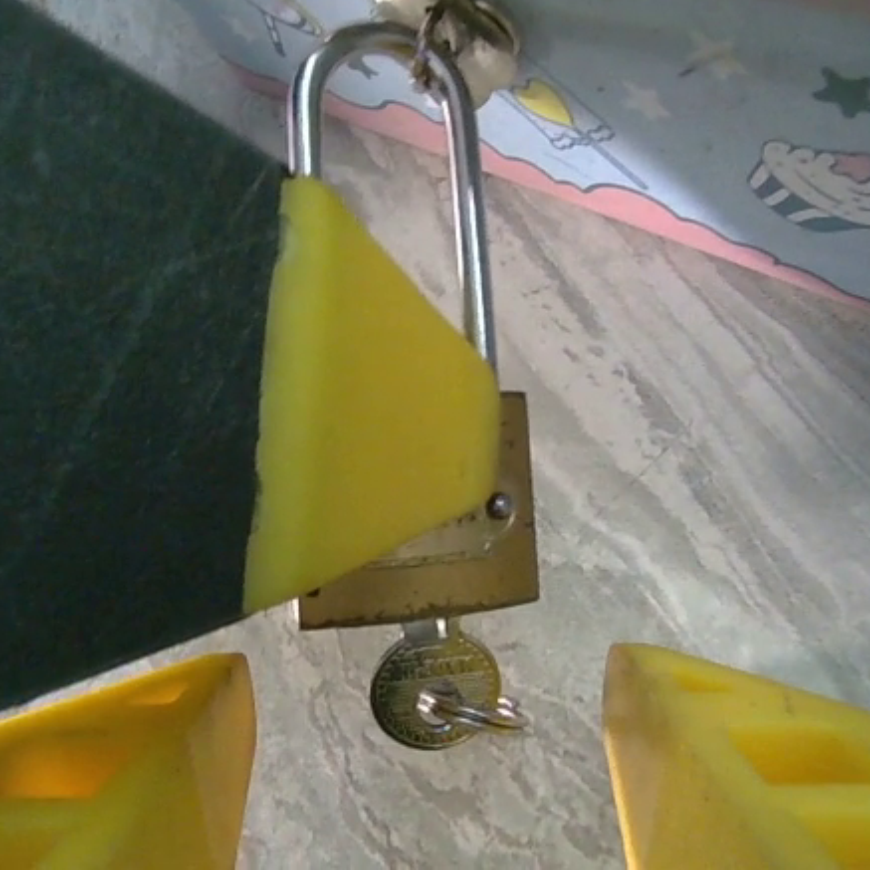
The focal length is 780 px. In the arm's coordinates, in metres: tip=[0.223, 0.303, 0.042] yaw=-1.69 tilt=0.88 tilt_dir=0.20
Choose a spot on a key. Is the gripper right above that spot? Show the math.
Key: at (433, 687)
Going straight down, the gripper lands at: (429, 687)
Offset right in the picture ~ 0.001 m
Offset up in the picture ~ 0.000 m
Picture right, in the arm's axes = (cos(yaw), sin(yaw)) = (cos(-1.69), sin(-1.69)) = (-0.119, -0.993)
Picture up, in the arm's axes = (-sin(yaw), cos(yaw)) = (0.993, -0.119)
Move = offset right * picture right + offset up * picture up = 0.001 * (-0.119, -0.993) + 0.000 * (0.993, -0.119) = (0.000, -0.001) m
New position = tip + move = (0.223, 0.303) + (0.000, -0.001) = (0.223, 0.302) m
Length of the move = sqrt(0.000**2 + (-0.001)**2) = 0.001 m
Lined up (within 0.02 m)? 0.001 < 0.02, so yes
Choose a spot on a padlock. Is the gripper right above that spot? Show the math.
Padlock: at (510, 512)
Going straight down, the gripper lands at: (429, 687)
Offset right in the picture ~ 0.013 m
Offset up in the picture ~ 0.020 m
Picture right, in the arm's axes = (cos(yaw), sin(yaw)) = (cos(-1.69), sin(-1.69)) = (-0.119, -0.993)
Picture up, in the arm's axes = (-sin(yaw), cos(yaw)) = (0.993, -0.119)
Move = offset right * picture right + offset up * picture up = 0.013 * (-0.119, -0.993) + 0.020 * (0.993, -0.119) = (0.018, -0.015) m
New position = tip + move = (0.223, 0.303) + (0.018, -0.015) = (0.241, 0.288) m
Length of the move = sqrt(0.018**2 + (-0.015)**2) = 0.023 m
Lined up (within 0.02 m)? 0.023 >= 0.02, so no
